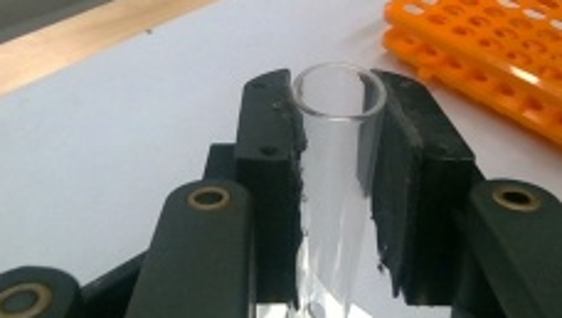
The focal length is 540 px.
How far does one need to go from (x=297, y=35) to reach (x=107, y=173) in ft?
0.689

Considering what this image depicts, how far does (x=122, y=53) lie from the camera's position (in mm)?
442

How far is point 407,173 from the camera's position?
3.26 inches

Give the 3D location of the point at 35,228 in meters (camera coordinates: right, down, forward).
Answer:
(-0.145, 0.040, 0.318)

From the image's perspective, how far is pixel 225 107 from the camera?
39.9 centimetres

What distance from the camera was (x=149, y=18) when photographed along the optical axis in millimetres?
521

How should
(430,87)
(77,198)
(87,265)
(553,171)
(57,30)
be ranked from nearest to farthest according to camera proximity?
(87,265), (77,198), (553,171), (430,87), (57,30)

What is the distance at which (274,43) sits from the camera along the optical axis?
1.503ft

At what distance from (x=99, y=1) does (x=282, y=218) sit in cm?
185.0

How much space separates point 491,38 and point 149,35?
28.1 cm

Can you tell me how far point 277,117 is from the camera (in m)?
0.092

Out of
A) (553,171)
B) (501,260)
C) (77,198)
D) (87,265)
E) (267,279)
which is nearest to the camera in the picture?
(501,260)

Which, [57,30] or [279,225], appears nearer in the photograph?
[279,225]

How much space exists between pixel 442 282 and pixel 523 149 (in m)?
0.319

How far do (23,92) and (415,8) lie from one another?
31.2cm

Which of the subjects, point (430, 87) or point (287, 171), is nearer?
point (287, 171)

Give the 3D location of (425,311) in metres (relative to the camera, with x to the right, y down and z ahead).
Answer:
(0.075, 0.079, 0.288)

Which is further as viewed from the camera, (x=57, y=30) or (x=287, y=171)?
(x=57, y=30)

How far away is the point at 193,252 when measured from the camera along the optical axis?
0.214 ft

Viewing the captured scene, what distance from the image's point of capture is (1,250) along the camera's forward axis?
30.7cm

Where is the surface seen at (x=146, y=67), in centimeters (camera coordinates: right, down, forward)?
(-11.0, -7.4, 43.0)

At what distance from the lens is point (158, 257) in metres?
0.064

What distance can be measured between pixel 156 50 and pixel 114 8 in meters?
0.122
